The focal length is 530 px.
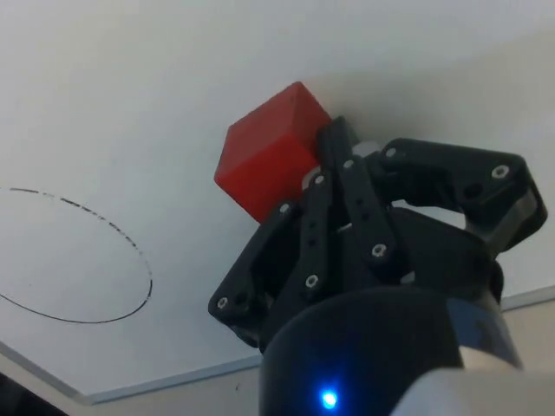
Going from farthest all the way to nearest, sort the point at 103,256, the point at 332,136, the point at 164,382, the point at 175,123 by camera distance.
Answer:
the point at 164,382, the point at 103,256, the point at 175,123, the point at 332,136

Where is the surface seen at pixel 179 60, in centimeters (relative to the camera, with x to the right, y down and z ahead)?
(-5.0, -7.9, 26.6)

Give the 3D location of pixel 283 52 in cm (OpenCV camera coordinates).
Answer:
(0.2, -8.0, 25.8)

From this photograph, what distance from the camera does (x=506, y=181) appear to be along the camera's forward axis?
0.488 ft

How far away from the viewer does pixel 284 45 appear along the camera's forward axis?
0.837ft

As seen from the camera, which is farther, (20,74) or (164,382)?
(164,382)

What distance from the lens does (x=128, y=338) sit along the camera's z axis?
462mm

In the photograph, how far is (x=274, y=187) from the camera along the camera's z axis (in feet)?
0.829

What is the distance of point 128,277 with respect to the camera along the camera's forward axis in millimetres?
399

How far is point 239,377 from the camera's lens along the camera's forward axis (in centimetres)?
49.8

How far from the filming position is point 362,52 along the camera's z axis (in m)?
0.254

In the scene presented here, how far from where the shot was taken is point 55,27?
26.1 cm

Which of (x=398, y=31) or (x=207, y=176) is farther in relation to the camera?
(x=207, y=176)

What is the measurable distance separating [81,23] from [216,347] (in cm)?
29.0

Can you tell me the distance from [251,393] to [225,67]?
358 millimetres

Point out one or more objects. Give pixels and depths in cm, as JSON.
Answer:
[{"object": "black drawn circle", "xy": [78, 259], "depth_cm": 38.9}, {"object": "red cube", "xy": [269, 154], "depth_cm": 24.3}]

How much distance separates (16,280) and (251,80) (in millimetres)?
269

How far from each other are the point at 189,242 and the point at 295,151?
0.492 feet
